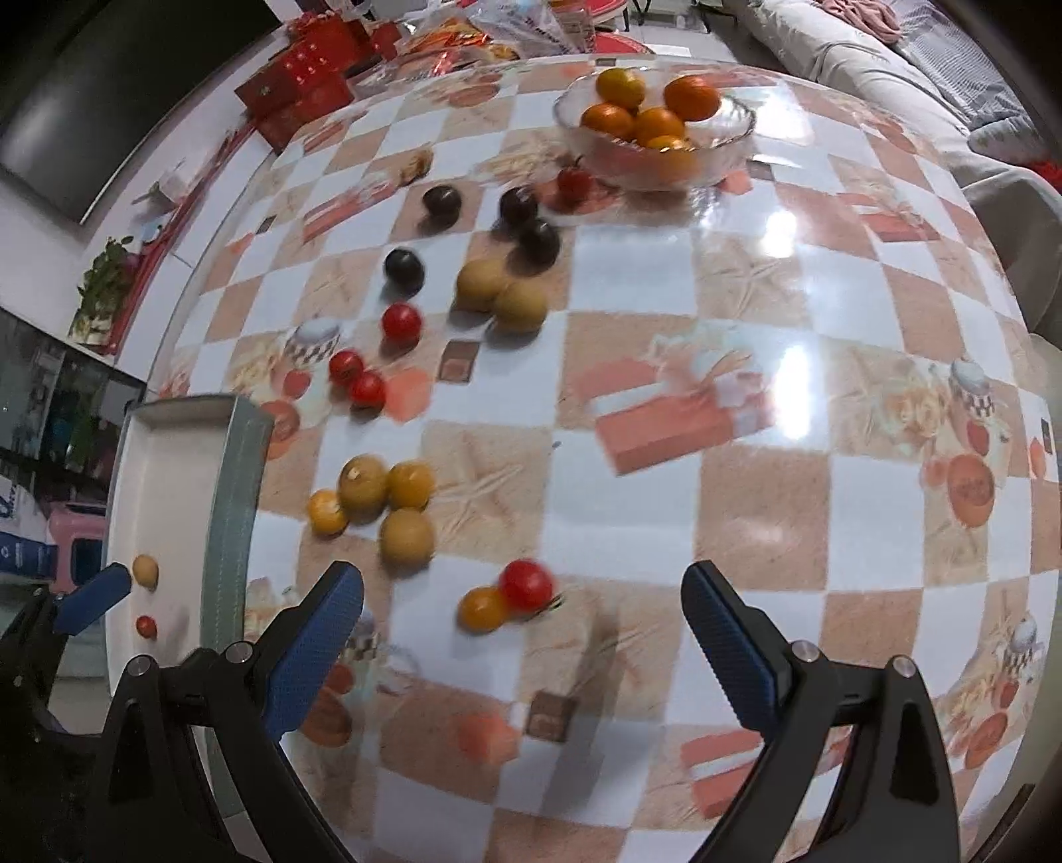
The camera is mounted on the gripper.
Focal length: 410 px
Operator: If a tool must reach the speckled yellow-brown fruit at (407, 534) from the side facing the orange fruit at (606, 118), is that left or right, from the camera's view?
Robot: right
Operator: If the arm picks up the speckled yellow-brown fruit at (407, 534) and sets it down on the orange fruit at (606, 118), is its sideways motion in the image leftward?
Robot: no
